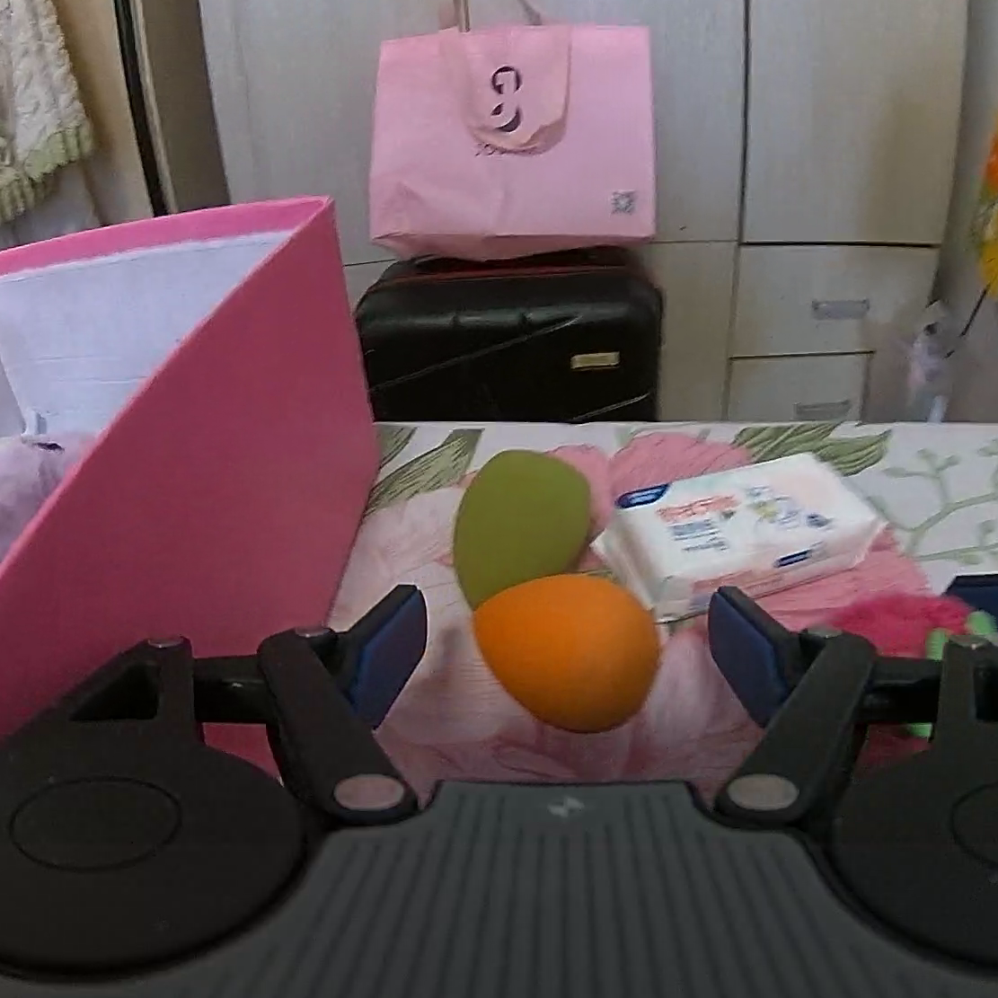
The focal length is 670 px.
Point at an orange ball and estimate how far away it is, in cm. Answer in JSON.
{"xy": [570, 643], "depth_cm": 15.9}
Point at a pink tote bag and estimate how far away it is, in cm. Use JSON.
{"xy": [510, 136], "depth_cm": 68.2}
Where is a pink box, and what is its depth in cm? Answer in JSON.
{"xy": [201, 340], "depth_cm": 12.8}
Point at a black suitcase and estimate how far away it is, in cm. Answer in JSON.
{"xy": [555, 335], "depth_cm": 70.6}
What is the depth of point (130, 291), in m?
0.221
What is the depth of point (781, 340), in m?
0.991
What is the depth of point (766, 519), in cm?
20.6
